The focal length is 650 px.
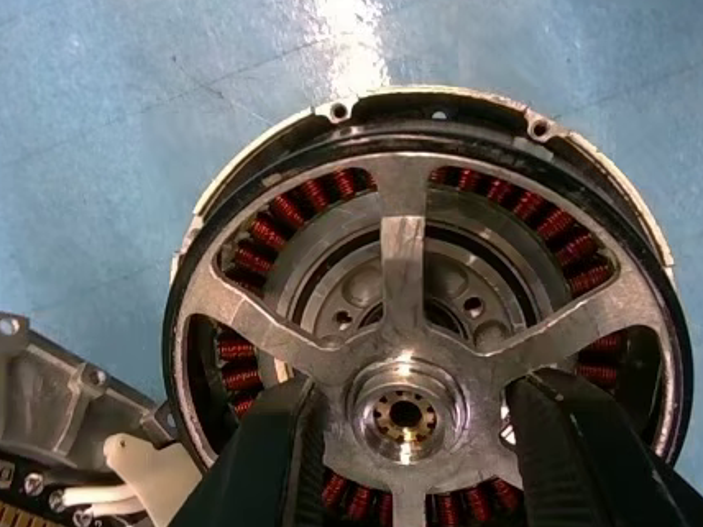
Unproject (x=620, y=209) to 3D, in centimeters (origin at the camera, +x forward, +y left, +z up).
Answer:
(9.2, -3.8, 0.8)

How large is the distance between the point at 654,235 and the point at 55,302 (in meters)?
0.145

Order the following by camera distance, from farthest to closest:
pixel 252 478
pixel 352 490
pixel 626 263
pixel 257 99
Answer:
1. pixel 257 99
2. pixel 352 490
3. pixel 626 263
4. pixel 252 478

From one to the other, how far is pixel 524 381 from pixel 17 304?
141mm

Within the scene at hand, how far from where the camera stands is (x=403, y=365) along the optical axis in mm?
95

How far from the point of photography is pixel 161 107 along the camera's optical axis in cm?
16.5

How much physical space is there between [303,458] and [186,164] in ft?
0.352

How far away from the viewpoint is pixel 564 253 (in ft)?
0.327

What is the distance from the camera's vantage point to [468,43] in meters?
0.153

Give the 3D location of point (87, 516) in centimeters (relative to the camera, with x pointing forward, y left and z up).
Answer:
(10.5, 4.4, -4.2)

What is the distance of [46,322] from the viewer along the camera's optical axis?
0.171 metres

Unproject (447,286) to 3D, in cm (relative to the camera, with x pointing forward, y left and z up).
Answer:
(10.6, -1.6, -0.4)

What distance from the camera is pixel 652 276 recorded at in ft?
0.296

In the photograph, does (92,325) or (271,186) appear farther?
(92,325)

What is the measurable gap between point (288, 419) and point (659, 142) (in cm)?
11.2

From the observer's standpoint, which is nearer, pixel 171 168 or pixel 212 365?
pixel 212 365

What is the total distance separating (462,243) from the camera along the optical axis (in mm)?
105

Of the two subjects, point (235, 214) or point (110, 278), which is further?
point (110, 278)

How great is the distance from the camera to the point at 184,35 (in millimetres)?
163

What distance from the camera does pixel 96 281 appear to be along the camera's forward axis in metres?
0.169

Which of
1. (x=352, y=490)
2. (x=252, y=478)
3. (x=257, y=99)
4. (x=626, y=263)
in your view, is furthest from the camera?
(x=257, y=99)

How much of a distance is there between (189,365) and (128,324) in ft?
0.225
